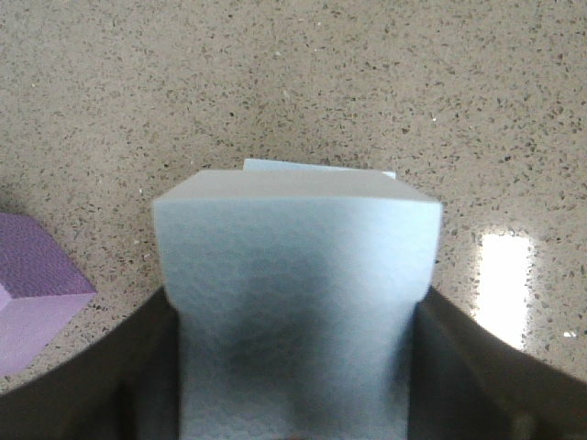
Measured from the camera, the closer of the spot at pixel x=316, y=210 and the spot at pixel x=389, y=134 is the spot at pixel x=316, y=210.
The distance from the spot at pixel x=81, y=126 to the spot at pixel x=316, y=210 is 9 inches.
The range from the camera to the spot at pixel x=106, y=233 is 10 inches.
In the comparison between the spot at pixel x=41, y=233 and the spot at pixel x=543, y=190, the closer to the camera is the spot at pixel x=543, y=190.
